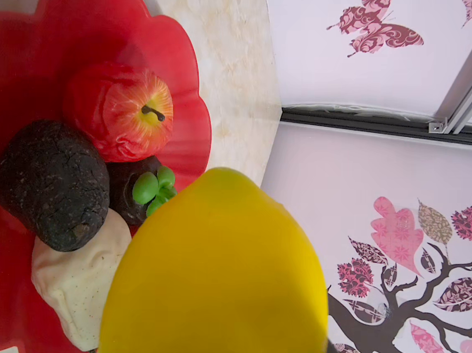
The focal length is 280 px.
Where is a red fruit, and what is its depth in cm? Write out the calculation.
Pixel: (118, 98)
Endpoints: (64, 113), (172, 110)
Apparent span = sqrt((172 - 64)**2 + (113 - 110)**2) = 108 px
Physical span ~ 7.1 cm
Distance from the camera = focal length * physical span / apparent span = 280 * 7.1 / 108 = 18.4 cm
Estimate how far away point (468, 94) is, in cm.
58.9
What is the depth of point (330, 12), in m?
0.570
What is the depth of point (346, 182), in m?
0.743
